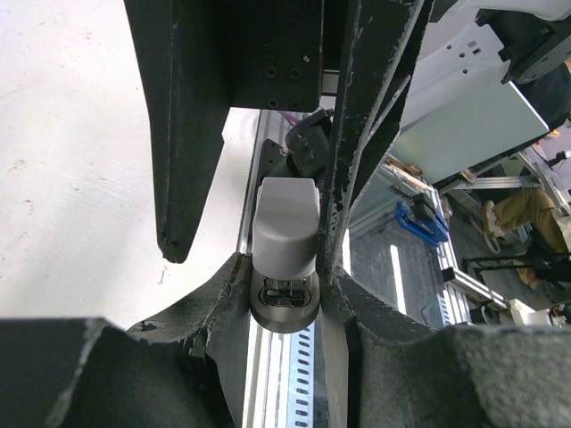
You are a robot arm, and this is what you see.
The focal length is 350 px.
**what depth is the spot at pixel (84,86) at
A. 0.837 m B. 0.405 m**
B

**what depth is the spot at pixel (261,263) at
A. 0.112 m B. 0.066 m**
A

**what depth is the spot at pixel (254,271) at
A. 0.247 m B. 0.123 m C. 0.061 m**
B

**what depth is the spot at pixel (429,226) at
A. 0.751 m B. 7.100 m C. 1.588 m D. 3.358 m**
A

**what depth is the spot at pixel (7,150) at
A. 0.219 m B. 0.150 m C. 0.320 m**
C

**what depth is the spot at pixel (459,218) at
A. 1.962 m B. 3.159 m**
B

